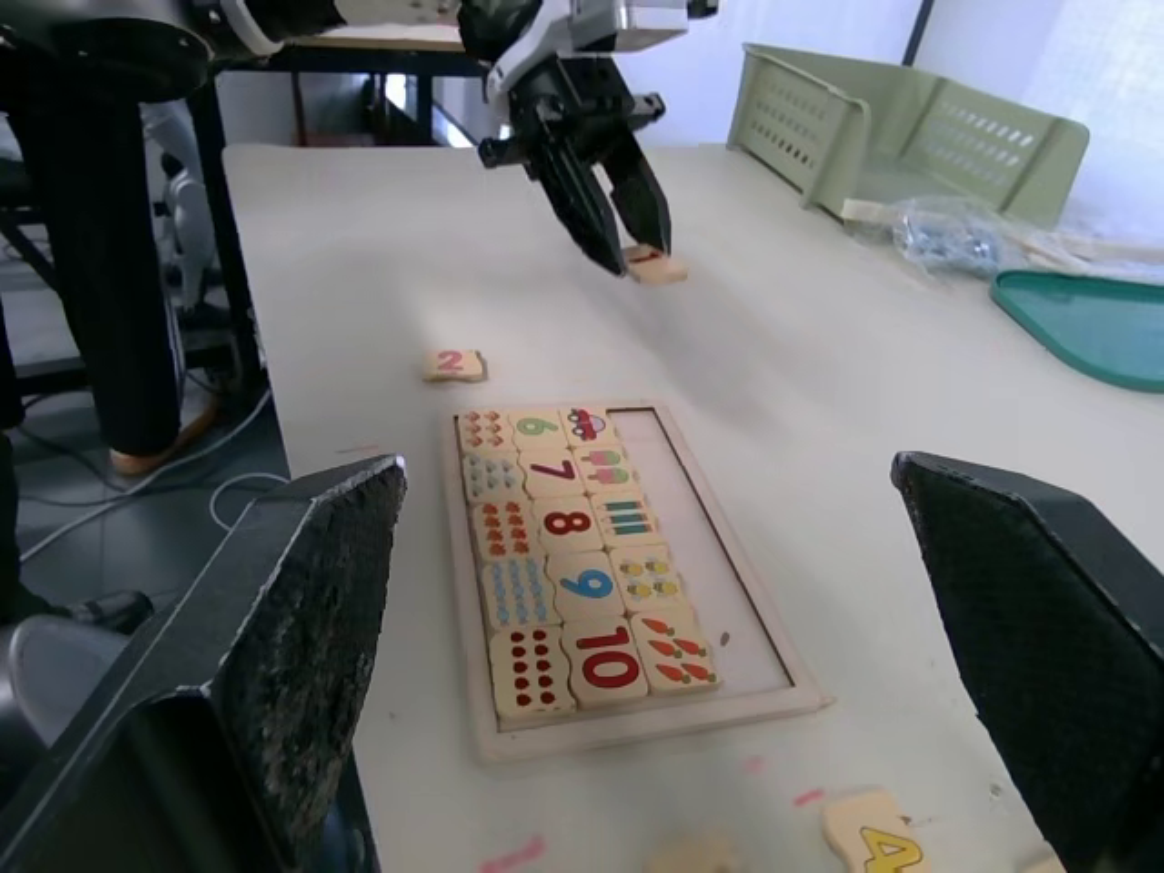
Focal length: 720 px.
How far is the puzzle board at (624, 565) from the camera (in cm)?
32.1
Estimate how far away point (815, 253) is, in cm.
61.8
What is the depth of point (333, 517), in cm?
7.8
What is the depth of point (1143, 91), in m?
0.72
